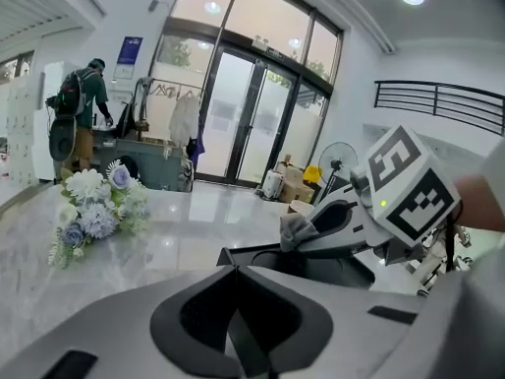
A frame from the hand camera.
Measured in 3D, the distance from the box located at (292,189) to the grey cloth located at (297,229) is 8.1 feet.
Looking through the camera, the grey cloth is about 0.6 feet away.
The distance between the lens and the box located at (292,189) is 8.2 feet.
